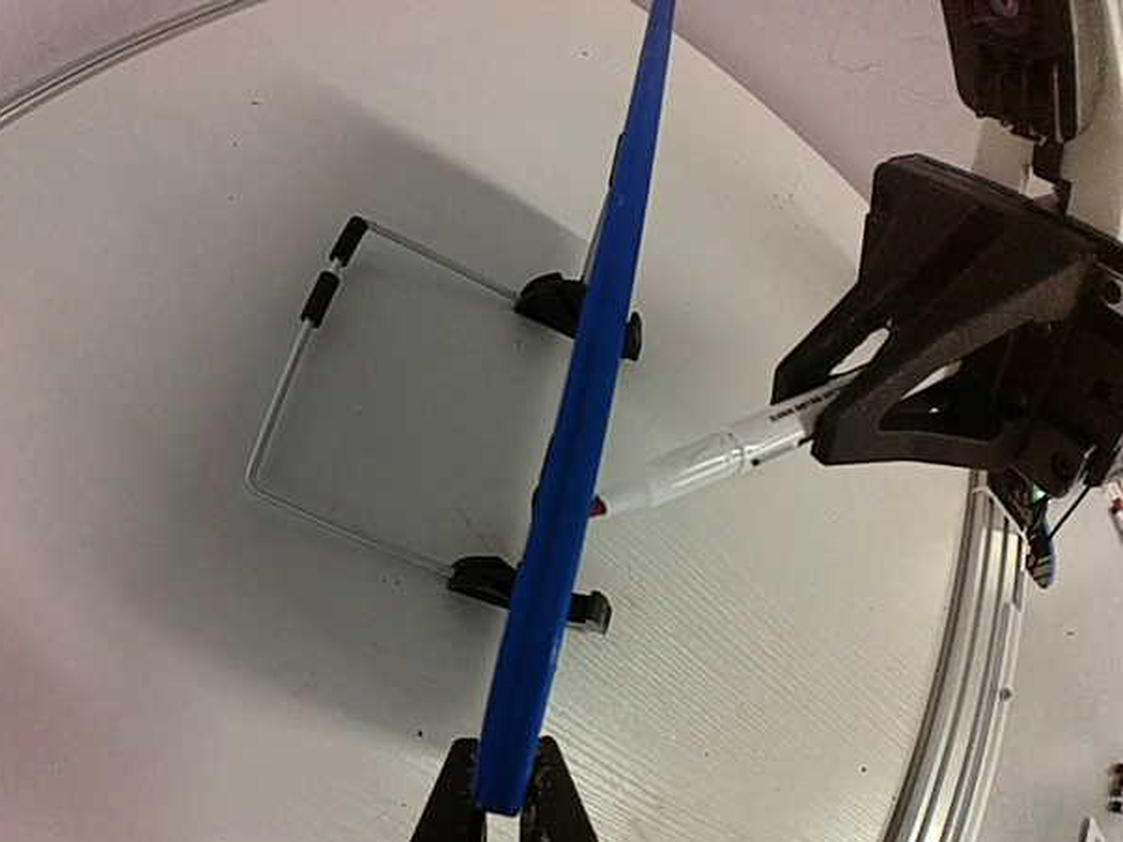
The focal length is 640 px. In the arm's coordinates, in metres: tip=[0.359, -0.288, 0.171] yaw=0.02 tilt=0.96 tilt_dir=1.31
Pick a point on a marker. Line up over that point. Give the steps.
Marker: at (776, 430)
Where the gripper would land: (363, 737)
Gap right in the picture: about 0.052 m
Gap up in the picture: about 0.060 m
Picture right, in the arm's axes = (cos(yaw), sin(yaw)) = (cos(0.02), sin(0.02)) = (1.000, 0.020)
Picture up, in the arm's axes = (-sin(yaw), cos(yaw)) = (-0.020, 1.000)
Move = gap right * picture right + gap up * picture up = 0.052 * (1.000, 0.020) + 0.060 * (-0.020, 1.000) = (0.051, 0.061) m
Target = tip + move = (0.359, -0.288) + (0.051, 0.061) = (0.410, -0.227) m
Distance to move = sqrt(0.051^2 + 0.061^2) = 0.080 m
Lined up before the move (within 0.02 m)? 0.080 >= 0.02, so no
